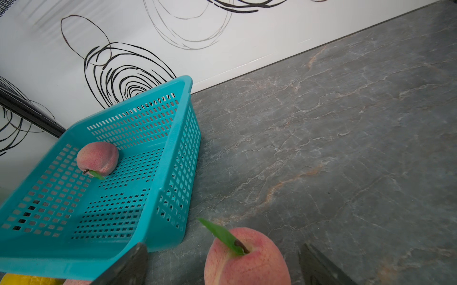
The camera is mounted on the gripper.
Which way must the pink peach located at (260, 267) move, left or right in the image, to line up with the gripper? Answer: left
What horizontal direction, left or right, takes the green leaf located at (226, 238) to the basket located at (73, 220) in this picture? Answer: left
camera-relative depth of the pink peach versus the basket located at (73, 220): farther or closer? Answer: closer
